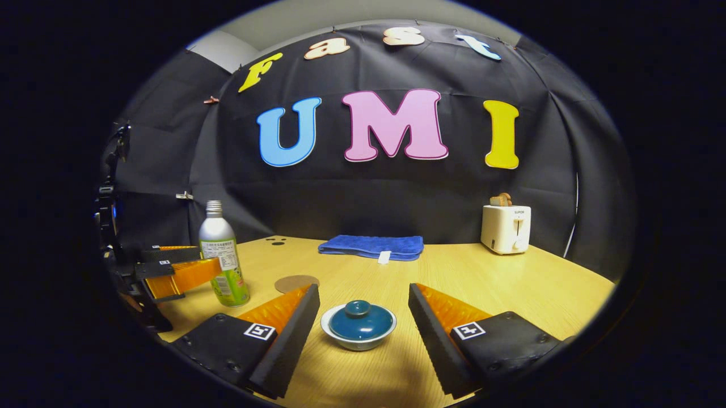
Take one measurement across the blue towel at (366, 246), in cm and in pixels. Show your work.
True span ≈ 37.1 cm
Opposite edges: (319, 246), (423, 248)
Apparent span = √((423 - 319)² + (248 - 246)²) = 104 px
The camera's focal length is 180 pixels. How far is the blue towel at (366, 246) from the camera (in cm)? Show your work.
Distance from the camera = focal length · true span / apparent span = 180 · 37.1 / 104 = 64.2 cm
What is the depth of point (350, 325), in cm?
14.3
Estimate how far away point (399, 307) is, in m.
0.267
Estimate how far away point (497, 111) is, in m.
0.464
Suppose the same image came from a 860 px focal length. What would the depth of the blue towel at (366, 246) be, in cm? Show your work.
Distance from the camera = focal length · true span / apparent span = 860 · 37.1 / 104 = 306.8 cm
